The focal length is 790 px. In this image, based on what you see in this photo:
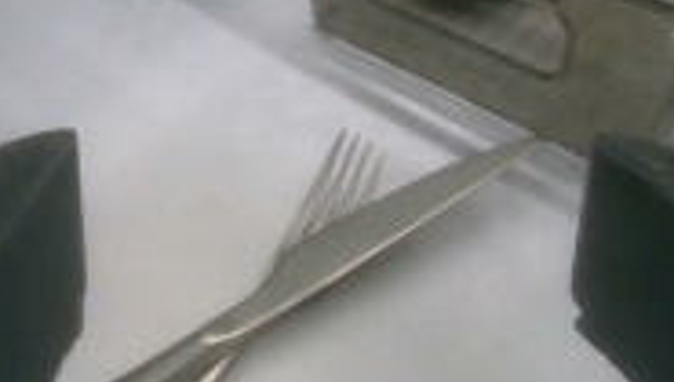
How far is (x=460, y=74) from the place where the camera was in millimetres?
294

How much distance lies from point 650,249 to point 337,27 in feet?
0.821

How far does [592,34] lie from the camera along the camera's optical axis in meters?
0.240

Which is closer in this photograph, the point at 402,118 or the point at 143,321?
the point at 143,321

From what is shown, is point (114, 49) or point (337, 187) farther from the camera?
point (114, 49)

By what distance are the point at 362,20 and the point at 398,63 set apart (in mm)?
22

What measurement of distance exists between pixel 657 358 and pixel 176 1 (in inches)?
12.20

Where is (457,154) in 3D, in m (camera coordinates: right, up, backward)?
(0.042, 0.014, -0.291)

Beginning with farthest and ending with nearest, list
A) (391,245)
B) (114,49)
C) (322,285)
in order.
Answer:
1. (114,49)
2. (391,245)
3. (322,285)

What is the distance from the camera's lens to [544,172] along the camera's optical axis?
28.3 centimetres

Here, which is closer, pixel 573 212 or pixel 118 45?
pixel 573 212

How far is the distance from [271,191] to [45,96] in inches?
4.59

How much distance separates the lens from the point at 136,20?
0.353 metres

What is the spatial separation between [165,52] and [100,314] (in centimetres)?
12.8

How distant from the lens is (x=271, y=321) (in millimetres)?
244

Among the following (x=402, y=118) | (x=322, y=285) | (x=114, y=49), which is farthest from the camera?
(x=114, y=49)

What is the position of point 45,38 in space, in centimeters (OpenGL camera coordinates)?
(-13.6, 7.1, -35.2)

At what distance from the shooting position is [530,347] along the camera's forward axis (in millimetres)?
245

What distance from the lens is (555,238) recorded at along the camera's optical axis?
267 mm

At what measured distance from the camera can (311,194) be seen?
0.286 meters

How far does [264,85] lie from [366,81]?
0.136 feet

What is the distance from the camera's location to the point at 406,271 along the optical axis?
0.264m

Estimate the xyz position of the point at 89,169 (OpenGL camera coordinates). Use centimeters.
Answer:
(-9.8, 0.9, -30.3)
